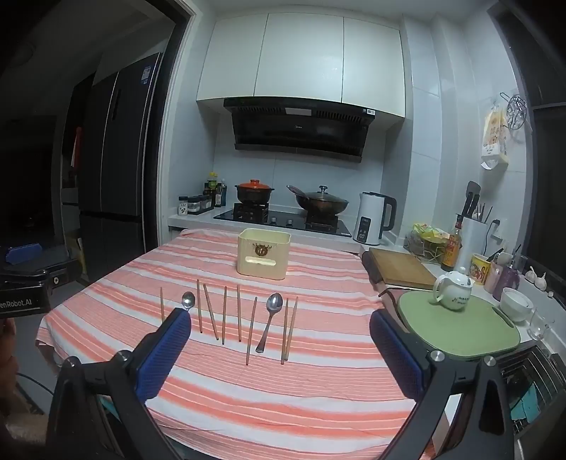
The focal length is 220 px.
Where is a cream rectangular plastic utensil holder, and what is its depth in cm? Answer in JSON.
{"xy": [262, 249], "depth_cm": 66.4}
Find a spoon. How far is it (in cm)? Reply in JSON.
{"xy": [274, 304], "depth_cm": 53.2}
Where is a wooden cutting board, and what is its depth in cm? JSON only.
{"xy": [399, 269], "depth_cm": 66.0}
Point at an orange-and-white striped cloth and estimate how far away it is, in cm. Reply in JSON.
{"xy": [335, 401], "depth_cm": 27.9}
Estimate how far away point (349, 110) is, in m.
0.991
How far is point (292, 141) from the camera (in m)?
1.313
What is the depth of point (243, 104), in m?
1.069
